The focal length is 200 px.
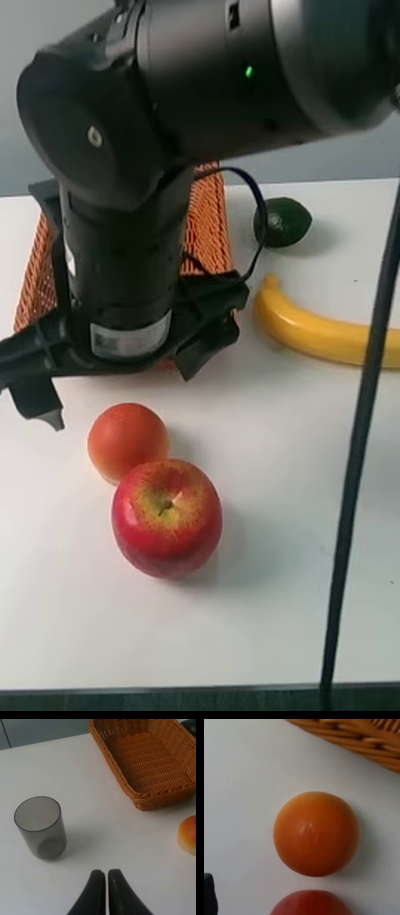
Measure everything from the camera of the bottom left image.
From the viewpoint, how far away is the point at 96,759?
581 millimetres

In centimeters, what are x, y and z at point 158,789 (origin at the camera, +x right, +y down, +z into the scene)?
(14.7, -6.7, 49.2)

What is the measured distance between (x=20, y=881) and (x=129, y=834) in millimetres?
230

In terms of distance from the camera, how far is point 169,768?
1.743 feet

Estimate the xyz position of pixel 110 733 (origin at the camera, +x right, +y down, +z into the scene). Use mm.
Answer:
(37, -255, 608)

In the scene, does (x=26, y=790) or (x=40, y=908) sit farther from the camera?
(x=26, y=790)

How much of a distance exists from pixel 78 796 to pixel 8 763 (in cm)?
24.7

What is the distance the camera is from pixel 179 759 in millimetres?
538

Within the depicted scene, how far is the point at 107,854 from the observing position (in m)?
0.40

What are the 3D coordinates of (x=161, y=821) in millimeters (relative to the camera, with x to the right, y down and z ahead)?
(140, 10, 448)

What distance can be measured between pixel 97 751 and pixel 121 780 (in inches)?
8.48

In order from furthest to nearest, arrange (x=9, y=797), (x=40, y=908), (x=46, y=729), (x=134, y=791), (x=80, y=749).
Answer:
(x=46, y=729) → (x=80, y=749) → (x=9, y=797) → (x=134, y=791) → (x=40, y=908)

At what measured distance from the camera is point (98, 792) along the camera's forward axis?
0.50 m

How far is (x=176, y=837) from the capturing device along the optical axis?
1.387 feet

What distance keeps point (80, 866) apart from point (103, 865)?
4.3 cm

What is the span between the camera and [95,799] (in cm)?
48.9

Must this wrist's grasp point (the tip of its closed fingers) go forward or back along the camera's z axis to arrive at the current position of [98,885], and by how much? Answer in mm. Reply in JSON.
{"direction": "back", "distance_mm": 24}

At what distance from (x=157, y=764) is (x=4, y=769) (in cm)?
42.4

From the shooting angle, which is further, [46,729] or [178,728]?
[46,729]

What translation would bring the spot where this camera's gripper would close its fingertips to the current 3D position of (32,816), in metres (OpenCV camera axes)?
(-0.117, -0.035, 0.228)

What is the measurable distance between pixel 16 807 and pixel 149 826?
31.2 centimetres

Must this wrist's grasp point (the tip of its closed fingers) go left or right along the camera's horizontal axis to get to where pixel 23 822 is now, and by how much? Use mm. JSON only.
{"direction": "left", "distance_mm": 126}

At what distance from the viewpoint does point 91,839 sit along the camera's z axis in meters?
0.42

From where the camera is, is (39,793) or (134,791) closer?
(134,791)

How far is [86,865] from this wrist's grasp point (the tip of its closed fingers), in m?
0.28

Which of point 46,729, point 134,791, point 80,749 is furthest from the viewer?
point 46,729

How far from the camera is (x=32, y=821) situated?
34.5 cm
